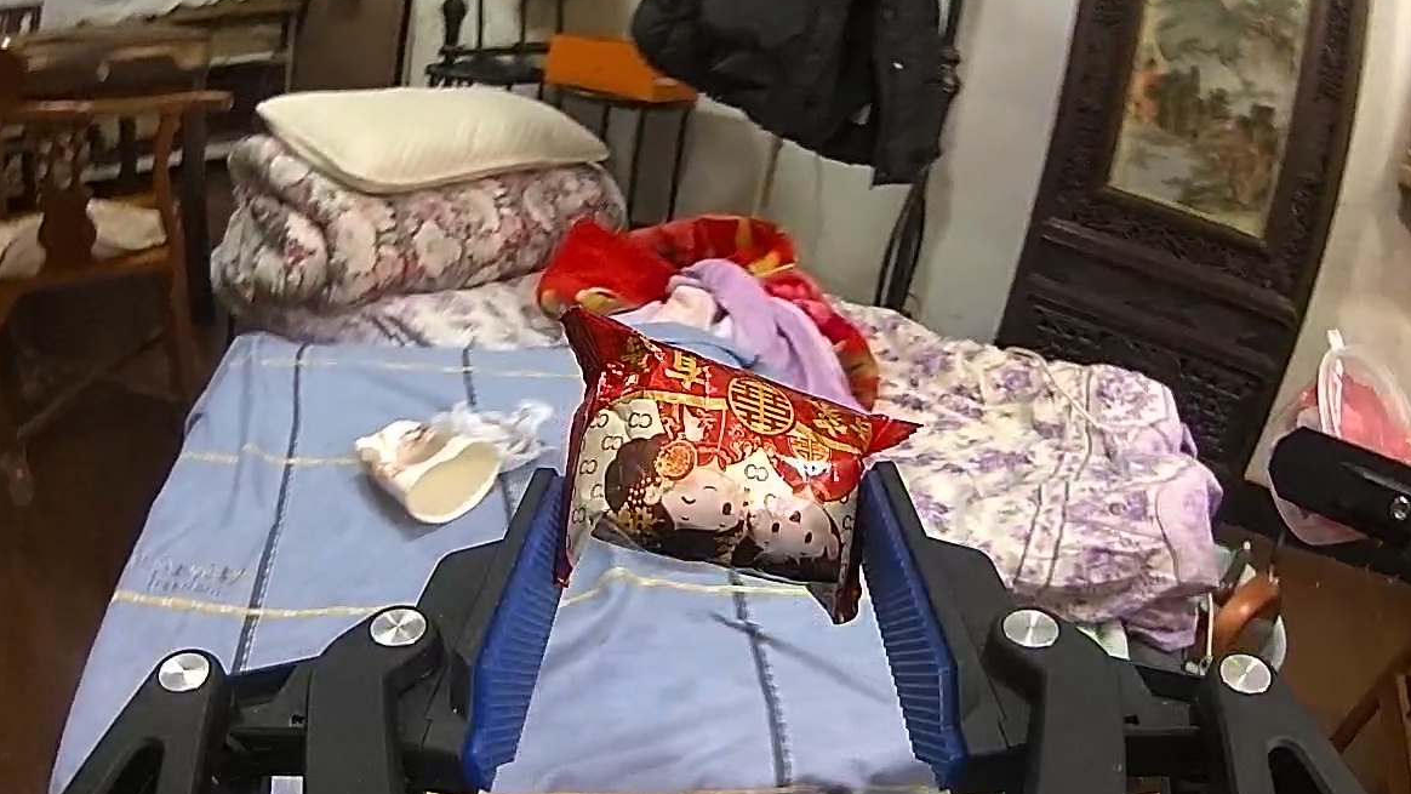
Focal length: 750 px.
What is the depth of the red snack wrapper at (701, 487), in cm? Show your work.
True size ≈ 4.6 cm
Edges: (569, 444), (853, 537)
Size in pixels = √((853 - 569)² + (537 - 444)²) = 299 px
Distance from the camera = focal length · true size / size in pixels = 750 · 4.6 / 299 = 11.5 cm
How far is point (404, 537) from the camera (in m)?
0.437
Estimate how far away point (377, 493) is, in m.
0.473
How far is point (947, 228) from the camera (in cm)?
169.5
